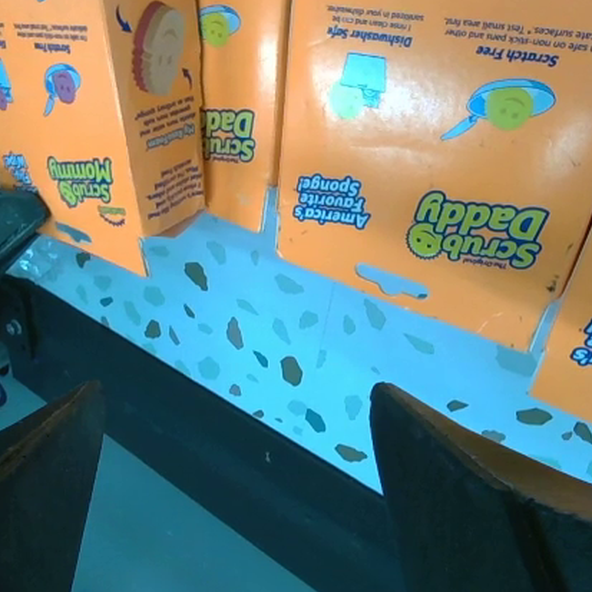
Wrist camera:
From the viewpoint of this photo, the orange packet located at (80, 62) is 0.189m away.
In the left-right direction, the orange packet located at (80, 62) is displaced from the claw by 0.053m left.
